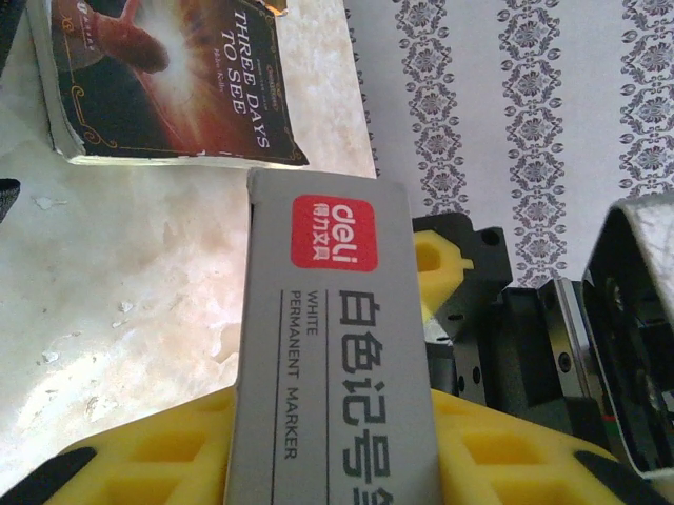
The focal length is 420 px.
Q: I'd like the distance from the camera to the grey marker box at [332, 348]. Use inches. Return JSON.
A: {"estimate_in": 2.6}
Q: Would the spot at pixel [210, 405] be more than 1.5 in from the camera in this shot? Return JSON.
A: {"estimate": true}
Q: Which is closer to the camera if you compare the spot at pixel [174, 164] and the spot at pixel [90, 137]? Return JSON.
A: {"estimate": "spot at pixel [90, 137]"}
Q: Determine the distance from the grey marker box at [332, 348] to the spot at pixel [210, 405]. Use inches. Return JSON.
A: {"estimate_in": 1.2}
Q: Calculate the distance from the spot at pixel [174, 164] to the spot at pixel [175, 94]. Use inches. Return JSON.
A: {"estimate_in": 1.8}
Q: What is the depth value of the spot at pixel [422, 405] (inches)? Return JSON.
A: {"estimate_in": 2.6}
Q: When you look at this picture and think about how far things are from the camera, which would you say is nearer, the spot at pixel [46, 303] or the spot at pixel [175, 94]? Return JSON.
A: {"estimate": "spot at pixel [46, 303]"}
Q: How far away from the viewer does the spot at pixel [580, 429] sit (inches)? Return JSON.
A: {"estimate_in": 4.3}
